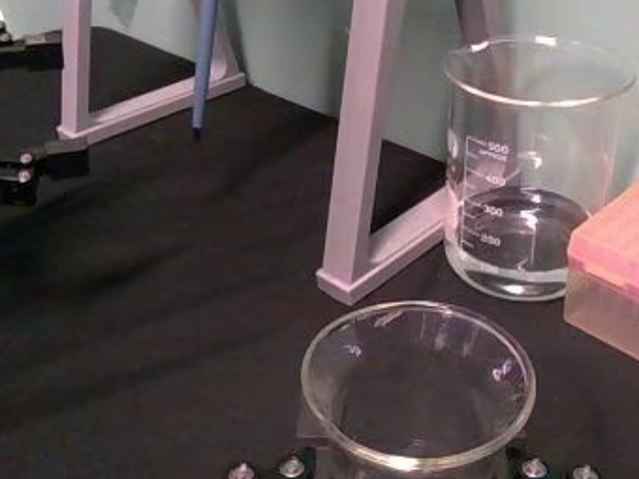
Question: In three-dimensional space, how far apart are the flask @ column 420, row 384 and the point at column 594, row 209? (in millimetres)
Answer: 236 millimetres

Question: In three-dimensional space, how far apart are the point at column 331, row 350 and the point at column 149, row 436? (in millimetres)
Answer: 195 millimetres

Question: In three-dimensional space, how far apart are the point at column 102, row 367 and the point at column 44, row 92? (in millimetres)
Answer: 369 millimetres

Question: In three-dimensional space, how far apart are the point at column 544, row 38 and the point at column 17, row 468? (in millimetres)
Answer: 326 millimetres

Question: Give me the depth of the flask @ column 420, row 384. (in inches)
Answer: 6.5 inches

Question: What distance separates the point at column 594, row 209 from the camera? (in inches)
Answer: 14.4 inches

